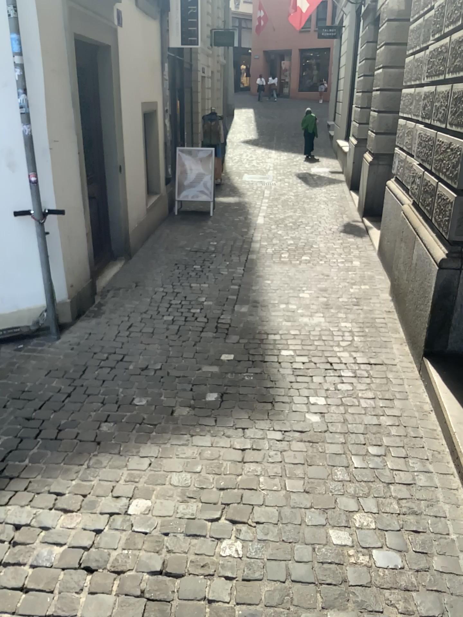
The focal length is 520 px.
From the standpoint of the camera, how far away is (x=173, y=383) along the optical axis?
3.37 metres

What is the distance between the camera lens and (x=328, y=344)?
13.1 ft

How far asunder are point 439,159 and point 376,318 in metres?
1.46

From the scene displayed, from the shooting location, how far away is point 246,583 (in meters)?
1.86

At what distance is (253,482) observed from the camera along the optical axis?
241 centimetres

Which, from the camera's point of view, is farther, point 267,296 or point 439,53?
point 267,296

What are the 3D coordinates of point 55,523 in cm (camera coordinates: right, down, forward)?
(-72, 91, 212)

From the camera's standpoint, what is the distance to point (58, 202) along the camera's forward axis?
3818 millimetres

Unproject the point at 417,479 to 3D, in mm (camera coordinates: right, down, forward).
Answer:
(889, 848, 2461)

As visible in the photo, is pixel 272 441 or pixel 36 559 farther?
pixel 272 441

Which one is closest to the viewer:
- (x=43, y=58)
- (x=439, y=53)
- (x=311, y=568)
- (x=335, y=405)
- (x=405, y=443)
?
(x=311, y=568)

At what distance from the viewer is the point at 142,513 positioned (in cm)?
219

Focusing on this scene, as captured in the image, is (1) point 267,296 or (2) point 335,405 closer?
(2) point 335,405

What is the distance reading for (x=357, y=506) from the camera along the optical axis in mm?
2271

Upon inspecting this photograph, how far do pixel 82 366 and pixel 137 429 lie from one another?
910 millimetres

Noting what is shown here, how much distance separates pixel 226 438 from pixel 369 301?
2.68 metres

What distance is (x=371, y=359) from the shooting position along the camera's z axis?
12.4ft

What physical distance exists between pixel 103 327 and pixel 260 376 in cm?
145

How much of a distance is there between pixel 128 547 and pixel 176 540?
0.62ft

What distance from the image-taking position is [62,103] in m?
3.79

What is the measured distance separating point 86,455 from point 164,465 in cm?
39

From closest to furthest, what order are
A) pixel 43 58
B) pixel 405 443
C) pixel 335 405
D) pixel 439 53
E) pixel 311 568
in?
pixel 311 568, pixel 405 443, pixel 335 405, pixel 43 58, pixel 439 53

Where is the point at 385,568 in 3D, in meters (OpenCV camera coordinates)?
(0.58, 1.00, 1.94)
